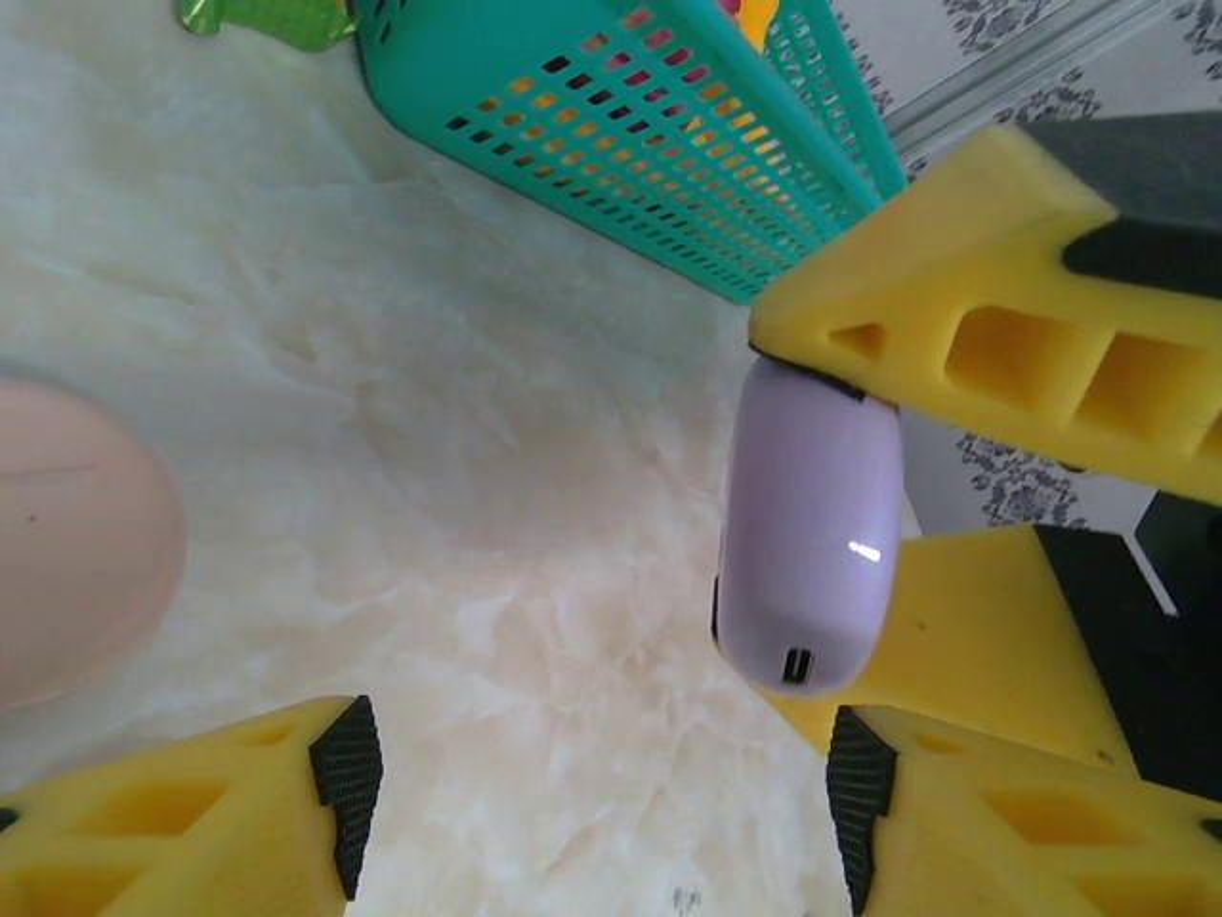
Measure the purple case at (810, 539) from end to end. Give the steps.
True size ≈ 3.8 cm
Edges: (791, 695), (830, 382)
Size in pixels = √((830 − 791)² + (695 − 382)²) = 315 px
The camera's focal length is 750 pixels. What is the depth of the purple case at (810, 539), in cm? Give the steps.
Depth = focal length × true size ÷ size in pixels = 750 × 3.8 ÷ 315 = 9.0 cm
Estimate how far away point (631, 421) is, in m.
0.30
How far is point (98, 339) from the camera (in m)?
0.14
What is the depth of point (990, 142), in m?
0.09
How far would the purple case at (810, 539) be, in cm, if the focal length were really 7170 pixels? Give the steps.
Depth = focal length × true size ÷ size in pixels = 7170 × 3.8 ÷ 315 = 86.5 cm
